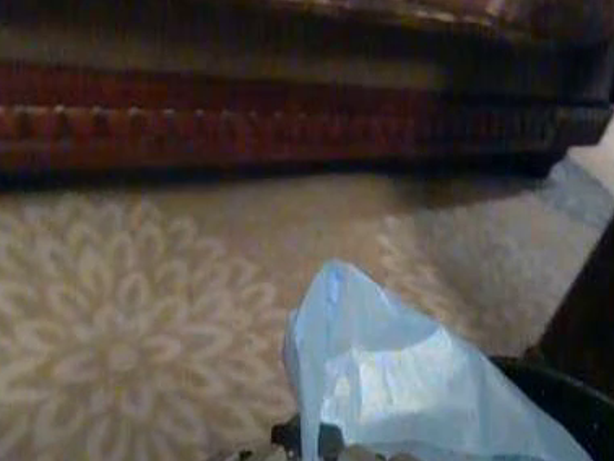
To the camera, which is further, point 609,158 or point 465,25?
point 609,158

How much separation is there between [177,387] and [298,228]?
12.60 inches

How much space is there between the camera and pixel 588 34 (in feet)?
3.002

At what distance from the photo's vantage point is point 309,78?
734 mm

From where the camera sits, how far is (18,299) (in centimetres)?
53.7

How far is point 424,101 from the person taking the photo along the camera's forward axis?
0.892 metres

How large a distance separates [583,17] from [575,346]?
448 mm

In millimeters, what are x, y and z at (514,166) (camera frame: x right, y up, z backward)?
(494, 114, -1298)

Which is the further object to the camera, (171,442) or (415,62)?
(415,62)

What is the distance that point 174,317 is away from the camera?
23.60 inches

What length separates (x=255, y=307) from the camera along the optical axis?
0.662m

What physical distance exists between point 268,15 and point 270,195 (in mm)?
243

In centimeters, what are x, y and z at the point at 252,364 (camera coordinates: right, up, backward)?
(-6.2, -11.5, -59.7)

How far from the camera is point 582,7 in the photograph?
862mm

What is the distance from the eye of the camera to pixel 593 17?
2.938 ft

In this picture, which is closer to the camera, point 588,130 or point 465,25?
point 465,25

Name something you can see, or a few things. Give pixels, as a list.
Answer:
- garbage bag (402, 388)

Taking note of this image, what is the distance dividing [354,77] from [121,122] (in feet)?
1.137
